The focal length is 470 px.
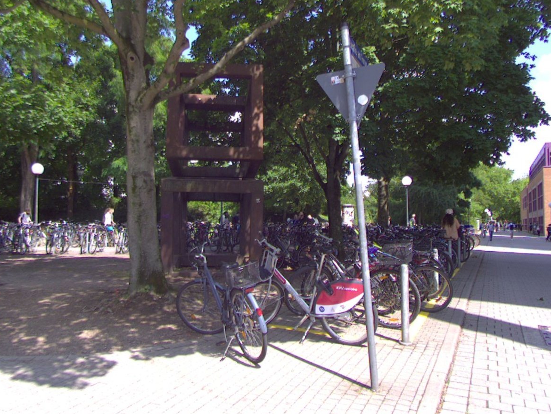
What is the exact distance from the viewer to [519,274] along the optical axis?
38.8 feet

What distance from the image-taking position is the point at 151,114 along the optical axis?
6604mm

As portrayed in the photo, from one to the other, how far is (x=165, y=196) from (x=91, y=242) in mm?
8967

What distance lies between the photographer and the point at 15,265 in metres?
12.8

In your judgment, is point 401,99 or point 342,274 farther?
point 401,99

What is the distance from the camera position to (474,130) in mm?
11941

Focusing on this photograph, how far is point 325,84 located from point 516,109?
9.86 m

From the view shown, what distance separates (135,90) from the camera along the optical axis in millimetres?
6434

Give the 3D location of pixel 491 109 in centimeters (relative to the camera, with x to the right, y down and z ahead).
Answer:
(533, -233, 1208)

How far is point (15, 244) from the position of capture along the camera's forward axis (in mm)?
16420

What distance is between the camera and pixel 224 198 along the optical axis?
47.5 feet

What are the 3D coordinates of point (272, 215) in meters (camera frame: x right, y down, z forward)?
(-0.32, 0.68, 40.52)

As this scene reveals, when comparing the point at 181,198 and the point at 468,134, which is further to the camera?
the point at 181,198

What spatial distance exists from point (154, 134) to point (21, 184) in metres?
25.4

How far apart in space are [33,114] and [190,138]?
543cm

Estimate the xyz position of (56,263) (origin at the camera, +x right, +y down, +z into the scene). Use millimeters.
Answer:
(-6472, 1605, 13332)

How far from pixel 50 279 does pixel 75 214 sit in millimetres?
28743

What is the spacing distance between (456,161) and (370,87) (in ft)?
37.6

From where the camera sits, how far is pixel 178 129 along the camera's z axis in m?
12.3

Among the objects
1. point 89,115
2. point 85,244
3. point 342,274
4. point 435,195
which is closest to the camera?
point 342,274

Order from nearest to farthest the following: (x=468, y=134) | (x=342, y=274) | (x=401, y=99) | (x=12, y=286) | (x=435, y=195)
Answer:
1. (x=342, y=274)
2. (x=12, y=286)
3. (x=401, y=99)
4. (x=468, y=134)
5. (x=435, y=195)

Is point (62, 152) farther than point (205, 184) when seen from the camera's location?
Yes

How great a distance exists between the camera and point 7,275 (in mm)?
10801
